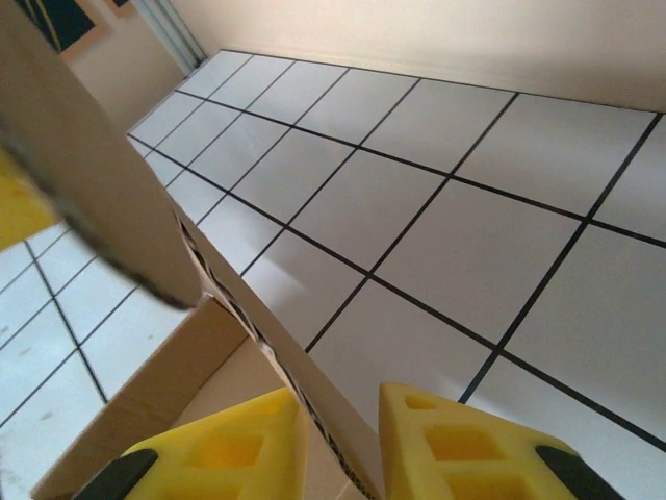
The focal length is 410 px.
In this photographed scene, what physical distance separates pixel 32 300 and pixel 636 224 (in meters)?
0.559

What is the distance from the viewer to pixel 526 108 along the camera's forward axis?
1.051 feet

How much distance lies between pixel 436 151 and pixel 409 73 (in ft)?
0.390

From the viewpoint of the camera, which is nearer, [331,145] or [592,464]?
[592,464]

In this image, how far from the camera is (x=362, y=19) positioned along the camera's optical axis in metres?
0.392

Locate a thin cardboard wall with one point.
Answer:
(93, 188)

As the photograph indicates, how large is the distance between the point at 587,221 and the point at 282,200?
24.1 cm

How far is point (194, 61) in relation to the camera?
2.335 ft

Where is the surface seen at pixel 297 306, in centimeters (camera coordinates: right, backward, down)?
(-2.6, -30.2, 3.8)

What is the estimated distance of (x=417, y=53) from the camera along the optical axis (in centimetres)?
37.8

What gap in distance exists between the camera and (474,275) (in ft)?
0.852

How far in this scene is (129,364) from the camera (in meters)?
0.338

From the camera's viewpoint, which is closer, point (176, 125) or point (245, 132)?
point (245, 132)

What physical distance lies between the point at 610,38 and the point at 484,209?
0.426 feet

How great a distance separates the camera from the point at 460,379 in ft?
0.747

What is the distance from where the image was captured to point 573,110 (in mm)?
301

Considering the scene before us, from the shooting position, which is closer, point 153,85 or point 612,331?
point 612,331

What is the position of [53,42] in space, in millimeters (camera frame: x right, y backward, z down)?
(-407, -593, -309)
